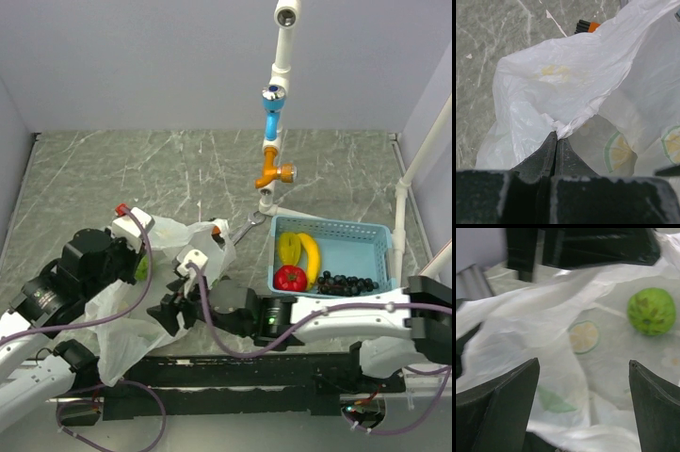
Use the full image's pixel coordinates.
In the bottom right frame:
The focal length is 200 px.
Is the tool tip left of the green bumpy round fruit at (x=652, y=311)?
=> Yes.
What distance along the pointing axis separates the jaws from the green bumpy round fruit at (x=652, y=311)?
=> 12.9 centimetres.
